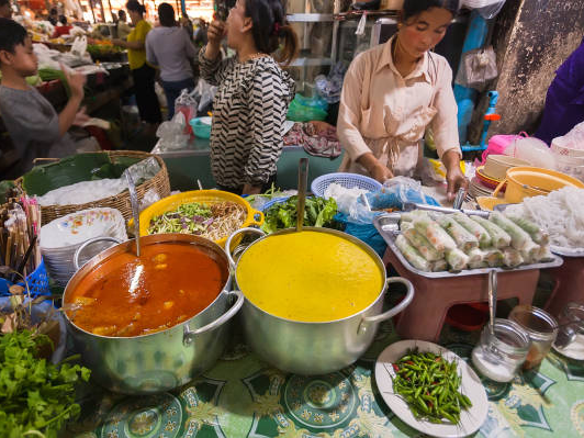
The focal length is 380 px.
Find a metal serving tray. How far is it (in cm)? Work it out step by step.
Location: (392, 233)
Opposite edges: (379, 233), (559, 266)
Size in pixels = √((559 - 379)² + (266 - 233)²) = 183 px
Real size ≈ 43.8 cm
Distance from the camera = focal length · real size / size in pixels = 380 · 43.8 / 183 = 91.0 cm
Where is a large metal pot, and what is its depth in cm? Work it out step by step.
Location: (315, 335)
Opposite edges: (245, 330), (410, 302)
Size in pixels = √((410 - 245)² + (330 - 302)²) = 167 px
Real size ≈ 29.8 cm
Distance from the camera = focal length · real size / size in pixels = 380 · 29.8 / 167 = 67.8 cm
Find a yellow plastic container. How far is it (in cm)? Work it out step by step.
Location: (201, 200)
Opposite edges: (130, 221), (261, 212)
Size in pixels = √((261 - 130)² + (221 - 212)²) = 131 px
Real size ≈ 39.4 cm
Distance from the camera = focal length · real size / size in pixels = 380 · 39.4 / 131 = 114.3 cm
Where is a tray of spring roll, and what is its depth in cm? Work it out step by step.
Location: (464, 243)
Opposite edges: (379, 232), (561, 258)
Size in pixels = √((561 - 379)² + (258 - 232)²) = 184 px
Real size ≈ 37.9 cm
Distance from the camera = focal length · real size / size in pixels = 380 · 37.9 / 184 = 78.3 cm
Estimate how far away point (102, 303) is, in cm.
73.0
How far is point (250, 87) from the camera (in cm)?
139.5
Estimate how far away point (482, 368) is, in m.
0.761
